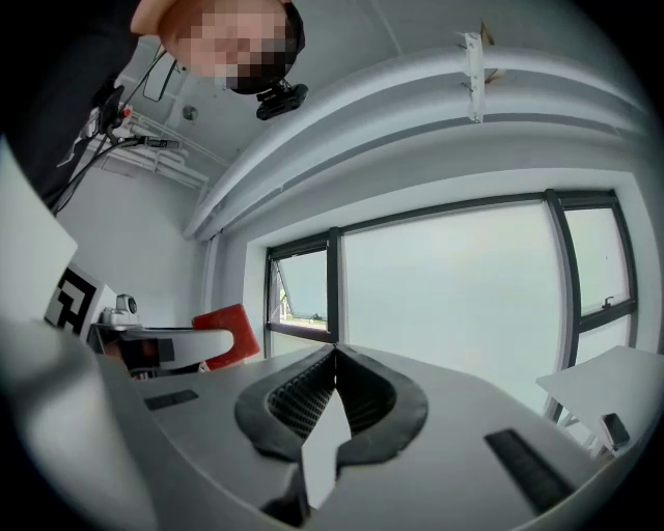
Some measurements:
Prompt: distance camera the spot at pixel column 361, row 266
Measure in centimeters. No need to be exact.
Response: It's 116 cm away.

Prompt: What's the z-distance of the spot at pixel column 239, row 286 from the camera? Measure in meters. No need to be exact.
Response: The depth is 1.44 m.

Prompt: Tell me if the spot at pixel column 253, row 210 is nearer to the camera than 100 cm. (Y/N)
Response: N

